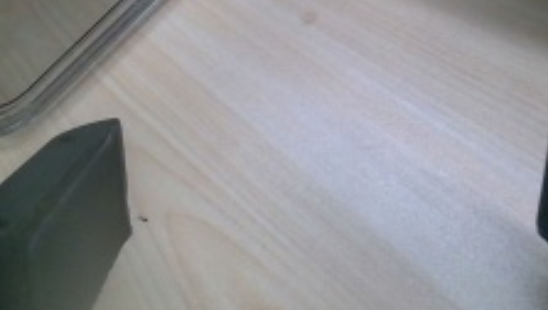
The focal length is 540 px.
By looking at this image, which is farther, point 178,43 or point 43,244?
point 178,43

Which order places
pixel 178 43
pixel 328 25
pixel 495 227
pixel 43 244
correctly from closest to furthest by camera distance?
pixel 43 244
pixel 495 227
pixel 328 25
pixel 178 43

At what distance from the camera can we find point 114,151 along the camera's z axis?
9.4 centimetres

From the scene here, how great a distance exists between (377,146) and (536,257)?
4.9 centimetres

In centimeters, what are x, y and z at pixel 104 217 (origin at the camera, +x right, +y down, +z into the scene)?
(-2.8, 1.0, 9.0)

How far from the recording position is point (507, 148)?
5.27 inches

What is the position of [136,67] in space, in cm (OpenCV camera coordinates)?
(-5.5, -3.5, 21.3)

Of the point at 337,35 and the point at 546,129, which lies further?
the point at 337,35

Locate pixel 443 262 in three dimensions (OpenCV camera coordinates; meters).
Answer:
(0.040, 0.025, 0.128)

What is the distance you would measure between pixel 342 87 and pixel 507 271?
2.81 inches

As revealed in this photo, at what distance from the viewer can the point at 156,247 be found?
6.56 inches

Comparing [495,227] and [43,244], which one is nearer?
[43,244]

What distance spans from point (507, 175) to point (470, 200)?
0.036 ft

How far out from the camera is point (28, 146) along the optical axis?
217mm

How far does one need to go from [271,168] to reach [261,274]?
0.032 metres

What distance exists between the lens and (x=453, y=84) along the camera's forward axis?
14.9 centimetres

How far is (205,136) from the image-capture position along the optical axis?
18.0 cm

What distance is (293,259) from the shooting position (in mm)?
145

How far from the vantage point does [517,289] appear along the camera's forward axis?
0.119 m

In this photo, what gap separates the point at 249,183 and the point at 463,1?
86 mm

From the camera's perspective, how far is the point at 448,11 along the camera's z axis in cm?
16.1

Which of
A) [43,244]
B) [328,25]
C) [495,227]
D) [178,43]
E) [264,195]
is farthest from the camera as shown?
[178,43]

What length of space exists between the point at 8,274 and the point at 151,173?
0.388 feet
